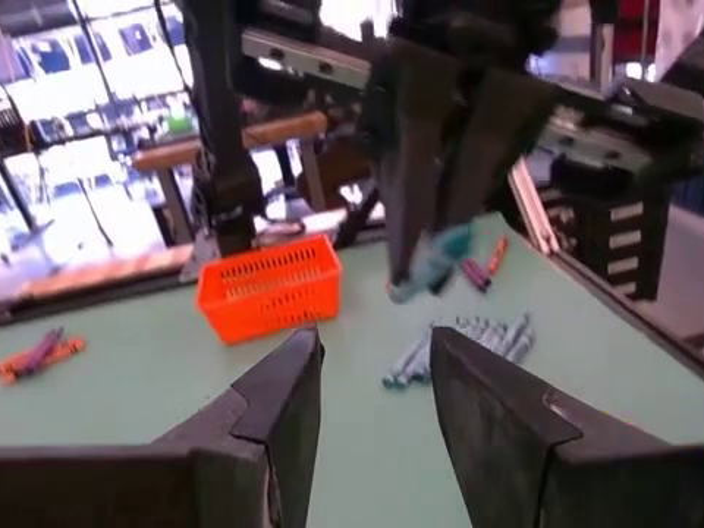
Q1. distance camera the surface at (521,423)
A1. Somewhere near 6.6 centimetres.

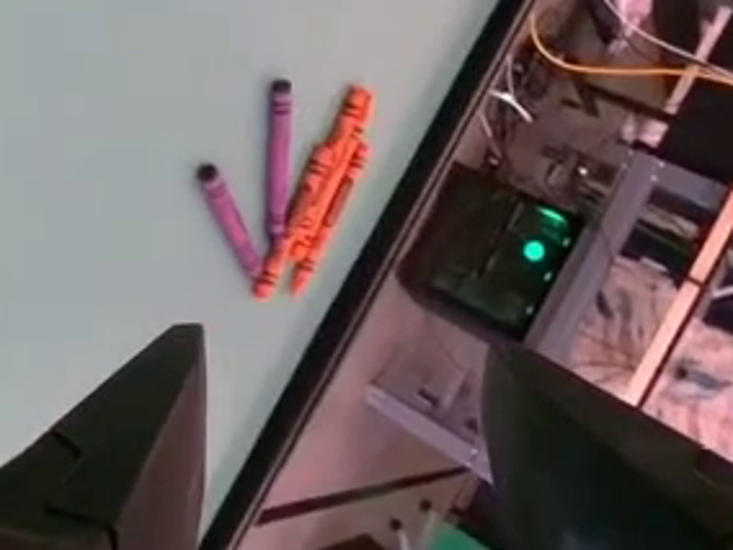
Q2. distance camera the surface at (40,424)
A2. Somewhere near 32.3 centimetres.

